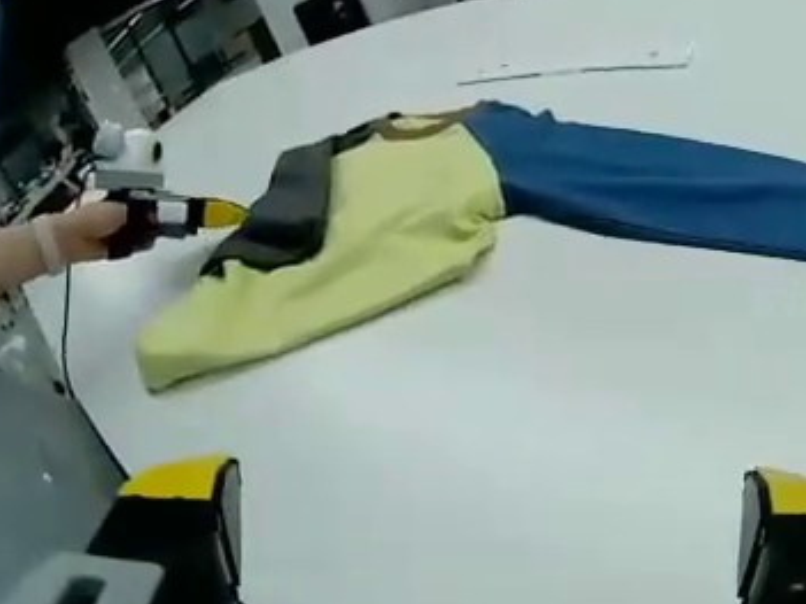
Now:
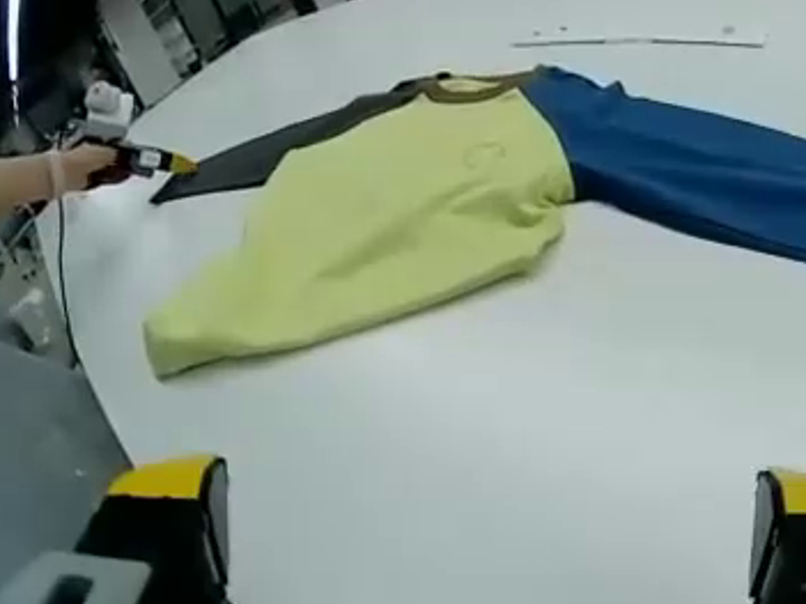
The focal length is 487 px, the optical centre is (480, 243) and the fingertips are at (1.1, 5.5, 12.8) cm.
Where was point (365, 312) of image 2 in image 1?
[327, 321]
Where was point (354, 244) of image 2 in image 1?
[318, 265]
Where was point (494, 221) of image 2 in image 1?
[435, 238]
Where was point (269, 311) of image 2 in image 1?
[246, 326]
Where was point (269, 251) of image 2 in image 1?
[245, 276]
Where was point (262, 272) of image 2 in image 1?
[239, 293]
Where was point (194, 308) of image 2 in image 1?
[178, 328]
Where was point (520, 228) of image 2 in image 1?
[456, 242]
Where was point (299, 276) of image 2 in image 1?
[271, 295]
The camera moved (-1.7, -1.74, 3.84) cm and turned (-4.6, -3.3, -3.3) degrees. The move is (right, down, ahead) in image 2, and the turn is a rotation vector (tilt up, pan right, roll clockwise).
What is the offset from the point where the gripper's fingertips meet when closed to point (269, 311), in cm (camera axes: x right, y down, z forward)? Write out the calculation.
Same point in image 1: (246, 326)
Lens distortion: too large to triangulate
Depth ≈ 28.0 cm
Right of the camera ≈ -13.1 cm
Down from the camera ≈ 4.2 cm
From the fingertips = (right, down, depth) - fingertips = (-13.1, 4.2, 28.0) - (1.1, 5.5, 12.8) = (-14.2, -1.3, 15.2) cm
Between the fingers? no
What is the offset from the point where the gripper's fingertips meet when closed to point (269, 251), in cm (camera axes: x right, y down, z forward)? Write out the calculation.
Same point in image 1: (245, 276)
Lens distortion: too large to triangulate
Depth ≈ 31.5 cm
Right of the camera ≈ -14.6 cm
Down from the camera ≈ 0.5 cm
From the fingertips = (right, down, depth) - fingertips = (-14.6, 0.5, 31.5) - (1.1, 5.5, 12.8) = (-15.7, -5.0, 18.7) cm
Between the fingers? no
